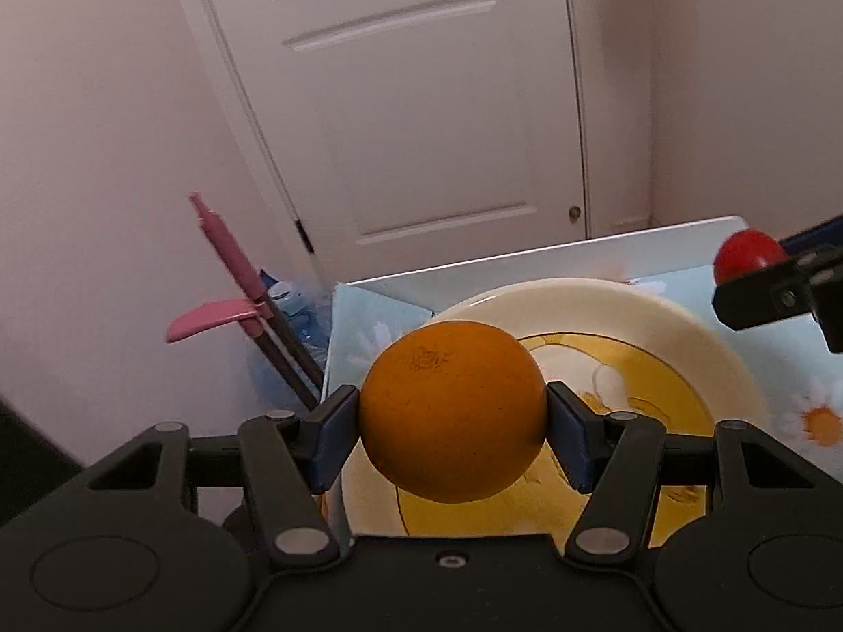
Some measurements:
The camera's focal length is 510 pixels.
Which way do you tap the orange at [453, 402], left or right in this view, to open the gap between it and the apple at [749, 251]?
Left.
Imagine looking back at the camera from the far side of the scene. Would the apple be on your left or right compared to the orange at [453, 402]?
Left.
